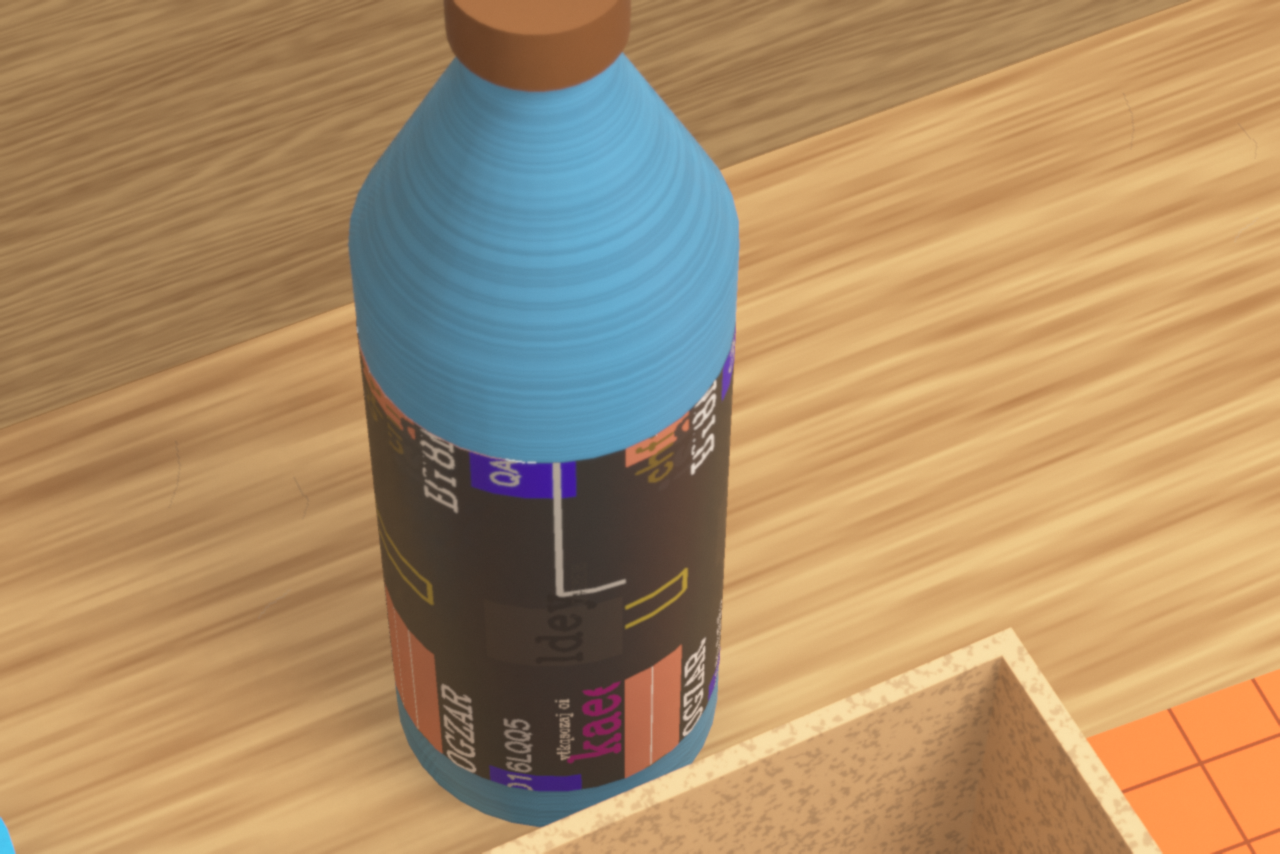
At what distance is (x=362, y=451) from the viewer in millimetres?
705

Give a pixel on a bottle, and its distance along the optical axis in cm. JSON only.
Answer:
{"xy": [548, 412], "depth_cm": 53.3}

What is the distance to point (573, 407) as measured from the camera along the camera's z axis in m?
0.533

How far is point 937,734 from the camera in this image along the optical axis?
54.3cm

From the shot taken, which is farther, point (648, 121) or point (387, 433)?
point (387, 433)

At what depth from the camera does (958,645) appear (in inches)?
26.58

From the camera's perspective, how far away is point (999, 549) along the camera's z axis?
27.17 inches

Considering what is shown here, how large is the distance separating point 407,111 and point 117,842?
1.308 meters

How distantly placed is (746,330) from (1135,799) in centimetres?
14.7

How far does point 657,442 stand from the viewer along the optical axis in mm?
551

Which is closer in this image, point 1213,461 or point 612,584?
point 612,584

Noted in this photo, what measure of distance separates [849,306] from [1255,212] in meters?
0.102

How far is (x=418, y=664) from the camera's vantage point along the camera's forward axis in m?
0.621

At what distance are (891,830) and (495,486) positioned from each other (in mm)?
95

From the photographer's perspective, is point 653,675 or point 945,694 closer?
point 945,694

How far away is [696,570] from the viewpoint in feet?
1.959

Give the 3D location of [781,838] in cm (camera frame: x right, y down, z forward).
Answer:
(2.5, 7.2, 54.5)

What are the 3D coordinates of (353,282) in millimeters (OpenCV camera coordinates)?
(-50, -25, 545)
